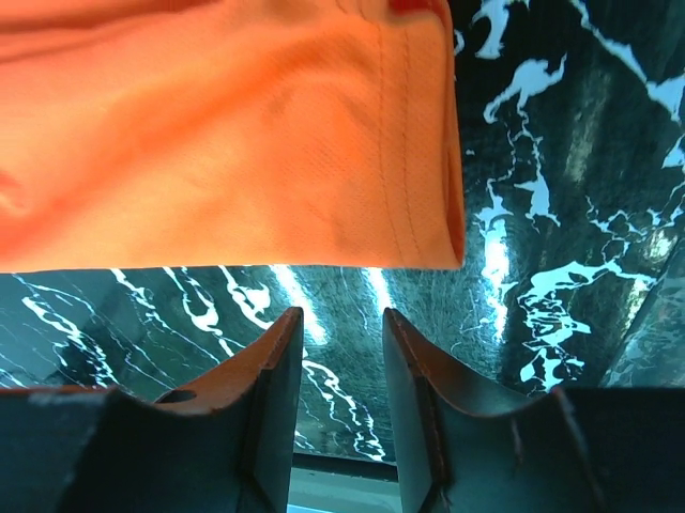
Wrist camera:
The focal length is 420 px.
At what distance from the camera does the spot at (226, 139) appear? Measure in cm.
12.8

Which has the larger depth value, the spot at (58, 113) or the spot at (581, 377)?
spot at (581, 377)

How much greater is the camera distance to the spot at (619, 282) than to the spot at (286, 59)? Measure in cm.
4.5

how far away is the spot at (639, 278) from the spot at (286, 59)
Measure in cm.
14.0

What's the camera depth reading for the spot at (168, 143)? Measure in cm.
13.6

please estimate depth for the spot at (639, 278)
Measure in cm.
14.9

